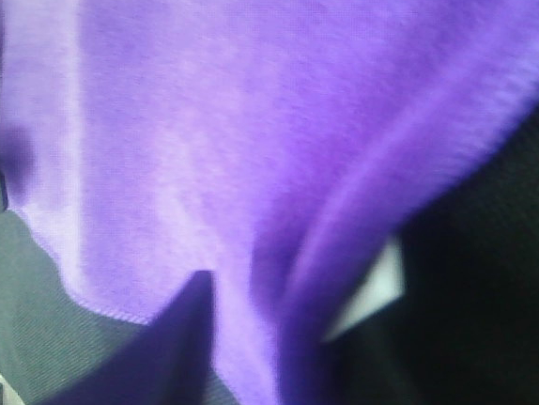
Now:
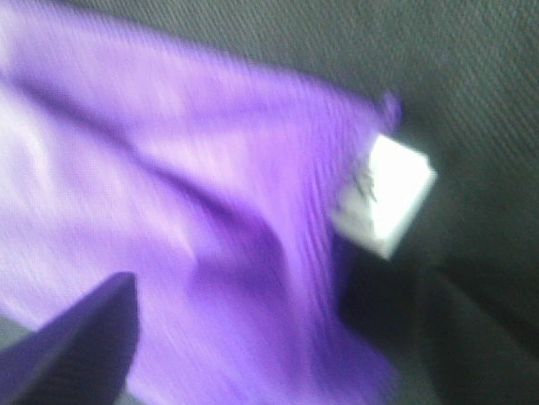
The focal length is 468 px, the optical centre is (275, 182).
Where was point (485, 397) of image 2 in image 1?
on the gripper
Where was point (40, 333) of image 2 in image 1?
on the gripper
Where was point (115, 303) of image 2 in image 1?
on the gripper
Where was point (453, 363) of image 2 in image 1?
on the gripper
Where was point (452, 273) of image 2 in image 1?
on the gripper
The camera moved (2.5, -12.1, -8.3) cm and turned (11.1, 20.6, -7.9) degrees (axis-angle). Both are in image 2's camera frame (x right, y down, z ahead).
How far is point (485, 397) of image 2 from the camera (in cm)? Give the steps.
In image 1: it moves with the camera, so can't triangulate
Estimated depth ≈ 8.8 cm
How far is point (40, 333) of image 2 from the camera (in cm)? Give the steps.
In image 1: it moves with the camera, so can't triangulate
Estimated depth ≈ 8.8 cm
